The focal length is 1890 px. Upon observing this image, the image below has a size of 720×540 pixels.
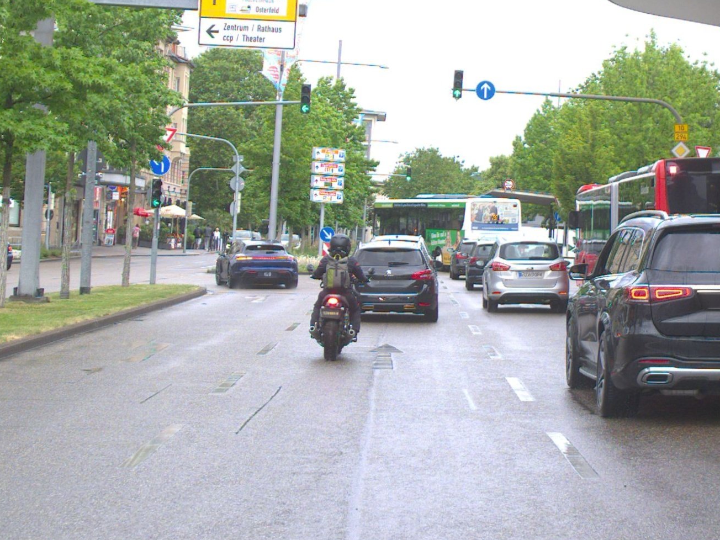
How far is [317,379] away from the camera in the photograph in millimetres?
20416

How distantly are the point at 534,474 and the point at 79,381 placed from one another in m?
7.70

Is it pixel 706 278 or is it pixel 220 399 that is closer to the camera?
pixel 706 278

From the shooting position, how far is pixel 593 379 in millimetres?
19215

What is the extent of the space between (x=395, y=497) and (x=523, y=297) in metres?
27.4

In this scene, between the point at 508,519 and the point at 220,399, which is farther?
the point at 220,399

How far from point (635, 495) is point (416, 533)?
7.23 feet

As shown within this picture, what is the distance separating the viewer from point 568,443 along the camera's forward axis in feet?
48.0

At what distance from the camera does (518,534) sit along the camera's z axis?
984 centimetres

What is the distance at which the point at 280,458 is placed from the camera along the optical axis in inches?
526

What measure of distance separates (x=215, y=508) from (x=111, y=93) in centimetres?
2392

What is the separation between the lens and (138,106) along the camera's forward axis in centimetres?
3836

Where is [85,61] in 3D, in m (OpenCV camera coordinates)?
(-4.87, -3.68, 33.64)

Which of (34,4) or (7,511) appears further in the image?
(34,4)

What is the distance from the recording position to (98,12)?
33491 millimetres

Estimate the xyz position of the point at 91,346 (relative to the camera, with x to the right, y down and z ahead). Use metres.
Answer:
(-3.56, 1.01, 25.16)

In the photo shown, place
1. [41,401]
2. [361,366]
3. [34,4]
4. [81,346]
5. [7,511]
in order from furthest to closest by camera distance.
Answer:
[34,4]
[81,346]
[361,366]
[41,401]
[7,511]

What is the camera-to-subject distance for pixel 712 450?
14.2 meters

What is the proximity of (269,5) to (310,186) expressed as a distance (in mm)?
43277

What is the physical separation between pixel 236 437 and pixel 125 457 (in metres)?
1.47

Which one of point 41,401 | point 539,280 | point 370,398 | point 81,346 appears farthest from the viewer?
point 539,280

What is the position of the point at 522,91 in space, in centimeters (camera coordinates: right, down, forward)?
(477, -520, 5569)

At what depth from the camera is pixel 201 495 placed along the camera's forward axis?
11.5 metres
